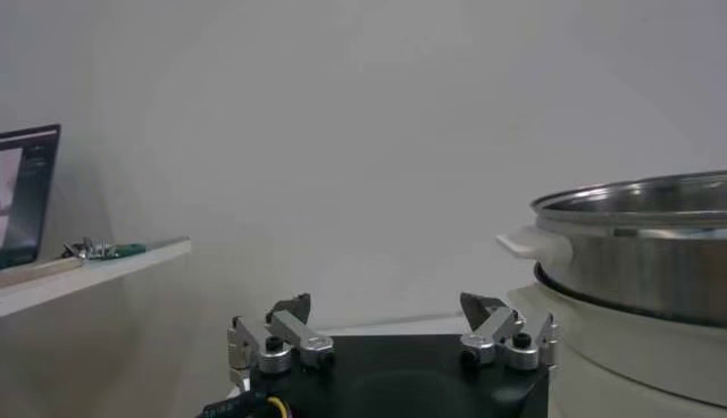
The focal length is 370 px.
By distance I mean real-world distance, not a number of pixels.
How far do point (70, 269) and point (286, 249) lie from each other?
0.32 meters

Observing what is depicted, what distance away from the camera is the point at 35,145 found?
2.117 feet

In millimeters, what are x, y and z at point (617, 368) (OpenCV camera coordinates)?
(193, 120, 284)

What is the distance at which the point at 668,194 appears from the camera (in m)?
0.43

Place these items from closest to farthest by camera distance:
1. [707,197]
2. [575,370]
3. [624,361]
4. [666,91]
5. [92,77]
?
[624,361], [575,370], [707,197], [666,91], [92,77]

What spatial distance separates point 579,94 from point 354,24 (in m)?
0.40

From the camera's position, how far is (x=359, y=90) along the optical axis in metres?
0.65

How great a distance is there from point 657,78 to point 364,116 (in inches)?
19.12

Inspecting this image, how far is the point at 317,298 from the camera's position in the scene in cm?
70.4

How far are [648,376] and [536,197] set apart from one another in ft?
1.36

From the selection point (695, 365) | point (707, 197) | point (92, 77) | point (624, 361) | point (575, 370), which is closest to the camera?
point (695, 365)

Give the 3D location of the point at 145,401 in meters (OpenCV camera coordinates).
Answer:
(-0.458, 0.391, 0.764)

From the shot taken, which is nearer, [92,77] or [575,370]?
[575,370]

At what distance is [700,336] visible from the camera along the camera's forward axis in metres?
0.24

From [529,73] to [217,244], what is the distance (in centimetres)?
63.7

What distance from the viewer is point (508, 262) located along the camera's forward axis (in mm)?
665

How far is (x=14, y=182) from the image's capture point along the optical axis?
2.124 feet

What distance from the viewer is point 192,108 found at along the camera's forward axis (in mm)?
679

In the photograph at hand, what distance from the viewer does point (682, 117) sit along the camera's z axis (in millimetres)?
607

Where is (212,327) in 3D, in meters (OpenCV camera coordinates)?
(-0.303, 0.226, 0.731)

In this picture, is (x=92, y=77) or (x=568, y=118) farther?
(x=92, y=77)

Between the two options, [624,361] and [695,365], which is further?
[624,361]

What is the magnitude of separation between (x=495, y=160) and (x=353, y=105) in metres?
0.27
